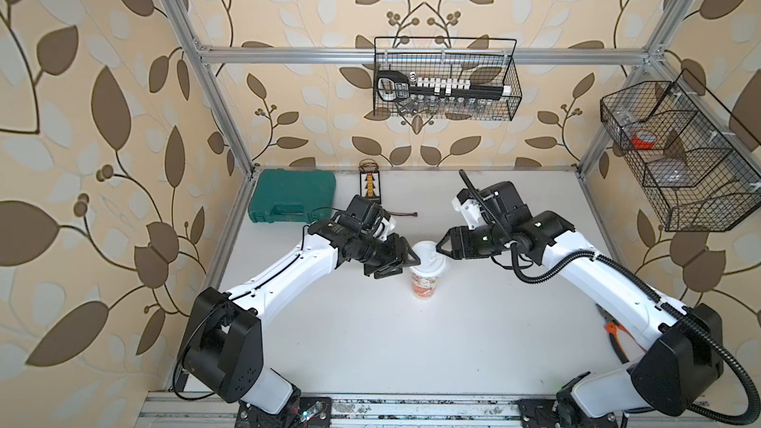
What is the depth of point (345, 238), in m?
0.60
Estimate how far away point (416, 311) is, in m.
0.92
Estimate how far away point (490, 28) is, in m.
0.90
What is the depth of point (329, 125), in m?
1.14
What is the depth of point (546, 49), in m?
0.94
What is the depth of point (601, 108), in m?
0.89
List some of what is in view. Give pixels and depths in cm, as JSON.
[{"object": "white black connector strip", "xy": [428, 84], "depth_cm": 83.1}, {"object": "black handled scissors", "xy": [397, 77], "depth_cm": 81.8}, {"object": "red item in basket", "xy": [640, 143], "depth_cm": 83.4}, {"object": "clear plastic bag in basket", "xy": [667, 170], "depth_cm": 80.6}]
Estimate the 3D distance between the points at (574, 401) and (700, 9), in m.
0.90
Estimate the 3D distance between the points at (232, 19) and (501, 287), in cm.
98.2
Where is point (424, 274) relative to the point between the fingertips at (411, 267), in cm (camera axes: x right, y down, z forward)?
3.0, 1.3, -1.3
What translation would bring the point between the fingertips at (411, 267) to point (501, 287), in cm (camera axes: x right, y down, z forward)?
24.9, 7.7, 12.8
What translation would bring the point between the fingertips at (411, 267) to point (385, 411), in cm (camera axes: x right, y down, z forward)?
-5.8, 30.4, -4.7
